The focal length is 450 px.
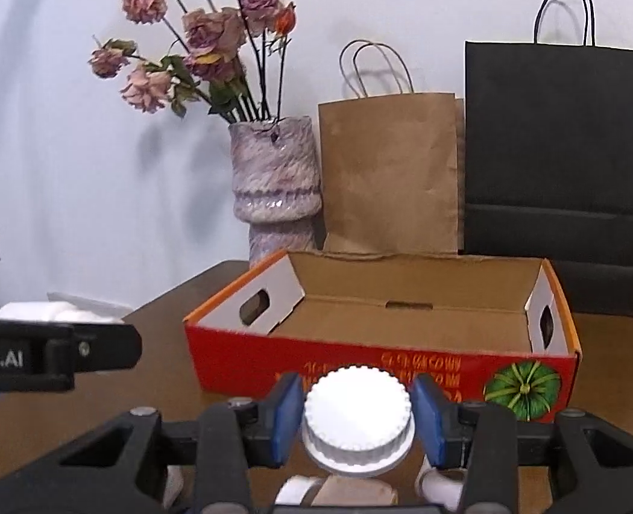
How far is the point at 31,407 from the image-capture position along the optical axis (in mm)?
384

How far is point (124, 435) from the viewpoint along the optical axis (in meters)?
0.080

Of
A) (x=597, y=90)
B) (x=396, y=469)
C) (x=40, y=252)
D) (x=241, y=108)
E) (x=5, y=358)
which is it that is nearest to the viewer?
(x=5, y=358)

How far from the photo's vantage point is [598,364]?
0.373 metres

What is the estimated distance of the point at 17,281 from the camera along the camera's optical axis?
4.319 ft

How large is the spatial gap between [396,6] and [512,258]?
40.4 centimetres

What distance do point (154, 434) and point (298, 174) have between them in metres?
0.571

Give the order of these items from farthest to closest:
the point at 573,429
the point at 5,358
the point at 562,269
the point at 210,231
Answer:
1. the point at 210,231
2. the point at 562,269
3. the point at 5,358
4. the point at 573,429

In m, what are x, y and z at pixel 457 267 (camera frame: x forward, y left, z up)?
(0.513, -0.166, -0.012)

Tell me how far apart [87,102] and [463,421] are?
3.547 ft

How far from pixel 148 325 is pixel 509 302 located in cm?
46.4

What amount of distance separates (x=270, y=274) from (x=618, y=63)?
19.22 inches

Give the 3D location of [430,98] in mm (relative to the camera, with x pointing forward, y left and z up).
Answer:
(561, -149, 214)

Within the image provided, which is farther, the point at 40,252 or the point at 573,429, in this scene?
the point at 40,252

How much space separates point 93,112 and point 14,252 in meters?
0.692

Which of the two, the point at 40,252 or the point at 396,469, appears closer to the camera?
the point at 396,469

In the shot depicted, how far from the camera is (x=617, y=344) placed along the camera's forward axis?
400mm

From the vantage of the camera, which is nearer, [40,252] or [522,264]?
[522,264]

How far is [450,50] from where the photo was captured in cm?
57.3

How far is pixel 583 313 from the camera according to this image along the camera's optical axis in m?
0.483

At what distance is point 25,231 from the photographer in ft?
3.933

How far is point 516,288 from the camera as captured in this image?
1.616 ft

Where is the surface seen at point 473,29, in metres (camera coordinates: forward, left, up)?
(0.549, -0.214, 0.326)
